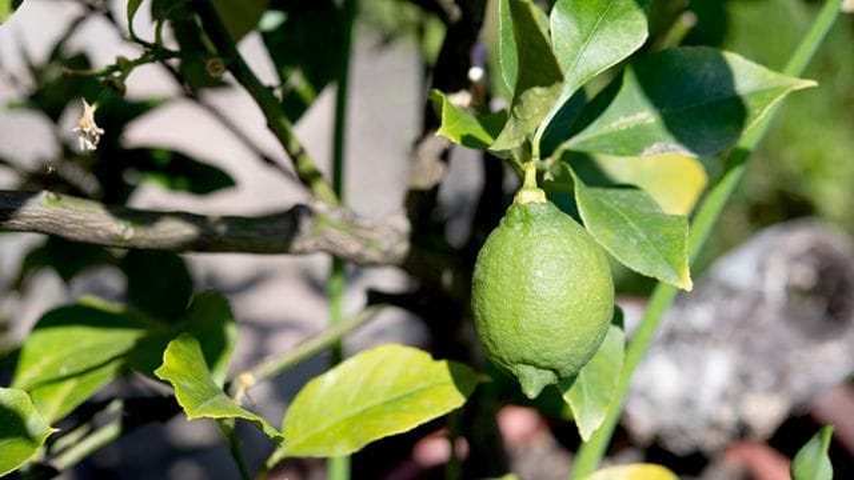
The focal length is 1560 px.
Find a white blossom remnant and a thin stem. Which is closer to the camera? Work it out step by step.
White blossom remnant: at (88, 128), depth ≈ 55.1 cm
Thin stem: at (300, 351), depth ≈ 66.0 cm
Depths: 55.1 < 66.0
Answer: white blossom remnant
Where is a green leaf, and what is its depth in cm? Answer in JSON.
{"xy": [681, 106], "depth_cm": 56.9}
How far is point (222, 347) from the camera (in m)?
0.633
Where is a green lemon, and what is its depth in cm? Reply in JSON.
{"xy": [539, 294], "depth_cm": 50.1}
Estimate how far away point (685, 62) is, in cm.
57.3
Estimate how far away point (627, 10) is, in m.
0.520
